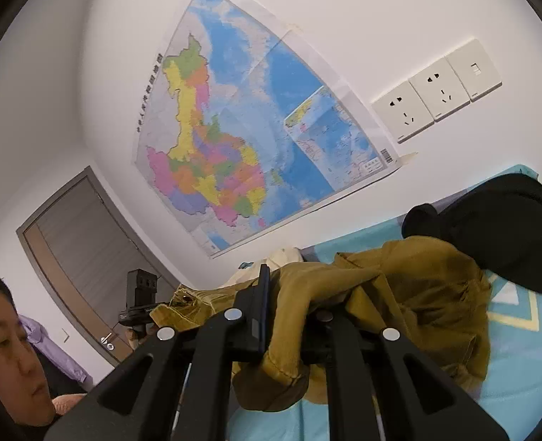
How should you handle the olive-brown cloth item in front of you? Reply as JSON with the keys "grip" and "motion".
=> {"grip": "pinch a fold of the fabric firmly enough that it doesn't slip", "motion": "lift slowly and let it hang freely, without yanking or snagging it"}
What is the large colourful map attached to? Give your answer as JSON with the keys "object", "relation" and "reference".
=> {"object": "map", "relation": "on", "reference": "white wall"}
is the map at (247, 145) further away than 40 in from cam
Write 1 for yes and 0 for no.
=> 0
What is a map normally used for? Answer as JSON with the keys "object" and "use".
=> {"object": "map", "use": "showing where places are and how to find them"}
